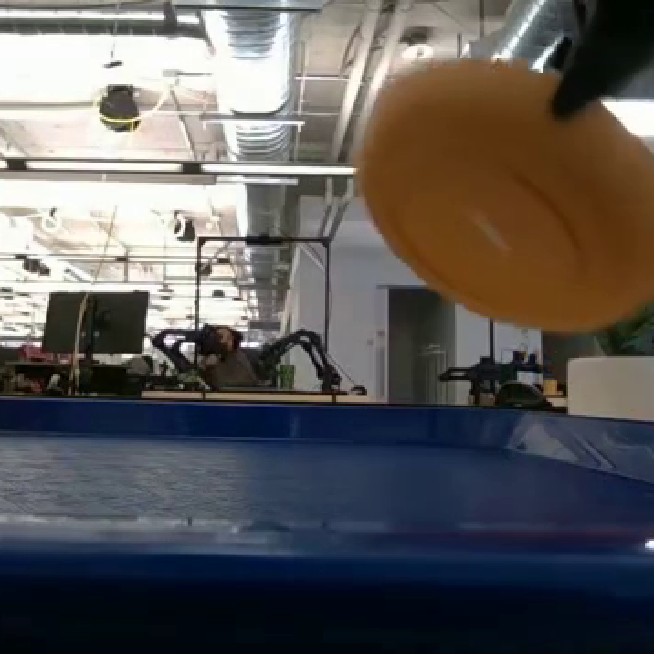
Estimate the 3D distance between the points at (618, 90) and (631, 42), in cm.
10.3
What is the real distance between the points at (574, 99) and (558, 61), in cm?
11.8
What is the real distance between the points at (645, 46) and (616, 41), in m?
0.014
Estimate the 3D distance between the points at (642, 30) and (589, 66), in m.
0.028
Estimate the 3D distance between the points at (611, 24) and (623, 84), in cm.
9.6
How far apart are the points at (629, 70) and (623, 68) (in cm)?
1.9
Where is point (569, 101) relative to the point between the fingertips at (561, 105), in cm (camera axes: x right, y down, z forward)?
0.2, 0.0, -0.5
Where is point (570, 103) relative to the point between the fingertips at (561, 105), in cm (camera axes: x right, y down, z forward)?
0.2, 0.1, -0.5
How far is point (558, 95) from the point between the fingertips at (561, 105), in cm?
0.6
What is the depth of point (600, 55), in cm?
31.4
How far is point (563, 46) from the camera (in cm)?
41.3
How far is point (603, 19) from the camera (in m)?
0.311
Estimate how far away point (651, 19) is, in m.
0.305
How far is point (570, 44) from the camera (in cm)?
41.3
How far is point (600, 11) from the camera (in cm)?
31.0
